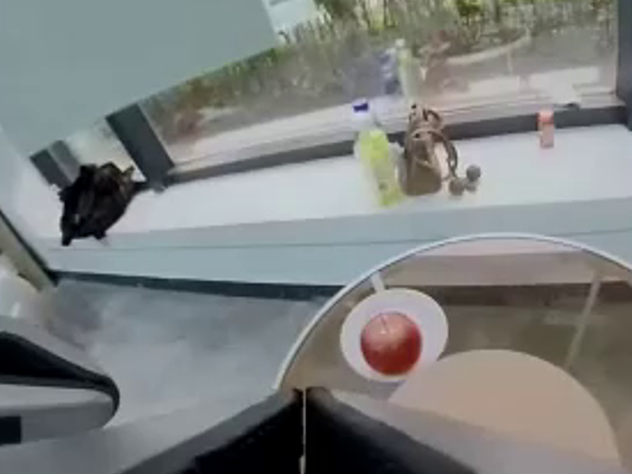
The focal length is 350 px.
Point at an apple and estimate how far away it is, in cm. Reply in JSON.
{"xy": [391, 341], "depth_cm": 41.9}
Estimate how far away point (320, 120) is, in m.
1.173
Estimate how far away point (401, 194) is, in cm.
82.8
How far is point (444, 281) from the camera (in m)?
0.551
